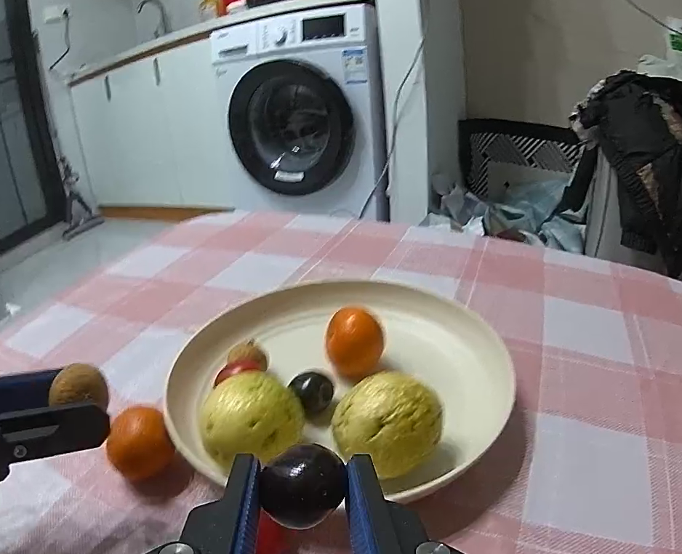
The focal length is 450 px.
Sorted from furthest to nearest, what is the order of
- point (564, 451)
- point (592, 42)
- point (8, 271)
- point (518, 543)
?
point (8, 271)
point (592, 42)
point (564, 451)
point (518, 543)

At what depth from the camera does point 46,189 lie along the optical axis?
2.155 m

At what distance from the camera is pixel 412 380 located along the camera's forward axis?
0.196 meters

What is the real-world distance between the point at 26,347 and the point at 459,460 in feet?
1.246

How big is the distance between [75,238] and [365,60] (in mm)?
1892

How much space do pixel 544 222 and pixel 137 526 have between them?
163.3cm

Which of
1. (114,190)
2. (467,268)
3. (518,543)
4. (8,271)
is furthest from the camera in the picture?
(114,190)

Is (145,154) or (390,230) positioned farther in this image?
(145,154)

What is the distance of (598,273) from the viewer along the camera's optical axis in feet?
1.289

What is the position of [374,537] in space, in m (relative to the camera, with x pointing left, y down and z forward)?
(-0.007, 0.049, 0.075)

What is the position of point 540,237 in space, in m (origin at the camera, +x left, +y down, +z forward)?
(-0.703, -0.163, 1.468)

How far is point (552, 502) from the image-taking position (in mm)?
178

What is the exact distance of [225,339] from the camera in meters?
0.296

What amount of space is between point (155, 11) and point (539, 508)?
9.785 feet

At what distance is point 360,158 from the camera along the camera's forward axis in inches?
54.97

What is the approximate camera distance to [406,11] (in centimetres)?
116.2

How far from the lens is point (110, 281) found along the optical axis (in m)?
0.445

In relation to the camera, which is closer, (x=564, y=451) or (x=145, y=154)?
(x=564, y=451)

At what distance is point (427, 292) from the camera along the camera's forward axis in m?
0.307

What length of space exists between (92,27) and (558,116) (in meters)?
2.553

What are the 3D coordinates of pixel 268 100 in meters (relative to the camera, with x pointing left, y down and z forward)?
(0.245, -0.650, 1.521)

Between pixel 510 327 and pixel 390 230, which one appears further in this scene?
pixel 390 230

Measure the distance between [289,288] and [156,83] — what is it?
1914 millimetres
